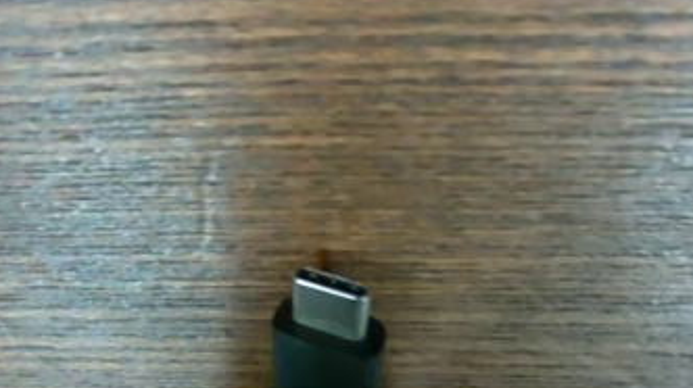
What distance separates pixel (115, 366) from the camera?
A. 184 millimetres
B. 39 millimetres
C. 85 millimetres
C
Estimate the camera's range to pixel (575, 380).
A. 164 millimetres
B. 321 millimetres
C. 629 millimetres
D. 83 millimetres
D
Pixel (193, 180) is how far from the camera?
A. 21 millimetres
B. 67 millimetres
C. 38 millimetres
B
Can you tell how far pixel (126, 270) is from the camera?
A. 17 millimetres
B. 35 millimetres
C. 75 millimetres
C
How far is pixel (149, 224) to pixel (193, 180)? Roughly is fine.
8 millimetres
